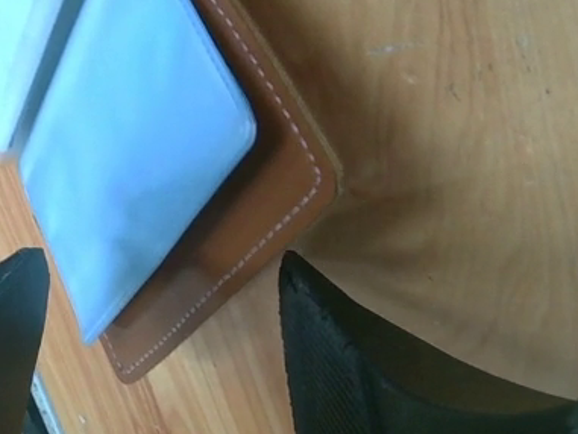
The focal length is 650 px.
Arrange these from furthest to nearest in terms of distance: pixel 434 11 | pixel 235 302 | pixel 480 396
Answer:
pixel 235 302
pixel 434 11
pixel 480 396

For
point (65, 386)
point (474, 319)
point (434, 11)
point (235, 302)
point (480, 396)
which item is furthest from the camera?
point (65, 386)

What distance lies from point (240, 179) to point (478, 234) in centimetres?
4.7

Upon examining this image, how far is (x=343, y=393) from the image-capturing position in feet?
0.288

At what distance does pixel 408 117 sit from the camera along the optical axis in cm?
12.9

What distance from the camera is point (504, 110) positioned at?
0.119 meters

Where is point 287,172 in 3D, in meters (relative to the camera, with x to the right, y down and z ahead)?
(-0.001, -0.008, 0.112)

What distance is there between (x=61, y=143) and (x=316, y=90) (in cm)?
6.7

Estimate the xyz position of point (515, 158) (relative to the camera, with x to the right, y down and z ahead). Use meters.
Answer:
(0.039, -0.011, 0.122)

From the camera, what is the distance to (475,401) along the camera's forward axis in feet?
0.232

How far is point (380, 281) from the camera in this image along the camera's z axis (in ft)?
0.487

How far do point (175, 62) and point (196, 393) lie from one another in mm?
118

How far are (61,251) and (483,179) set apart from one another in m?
0.103

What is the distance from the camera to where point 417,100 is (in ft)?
0.416

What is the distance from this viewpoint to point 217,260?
130mm

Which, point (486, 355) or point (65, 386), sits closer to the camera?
point (486, 355)

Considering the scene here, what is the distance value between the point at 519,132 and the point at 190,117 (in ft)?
0.189

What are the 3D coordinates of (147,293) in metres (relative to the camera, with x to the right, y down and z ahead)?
(-0.033, 0.018, 0.148)

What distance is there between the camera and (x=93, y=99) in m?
0.143

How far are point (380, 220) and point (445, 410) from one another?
8.2cm

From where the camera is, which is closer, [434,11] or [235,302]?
[434,11]

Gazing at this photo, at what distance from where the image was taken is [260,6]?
0.443ft

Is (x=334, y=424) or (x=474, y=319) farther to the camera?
(x=474, y=319)
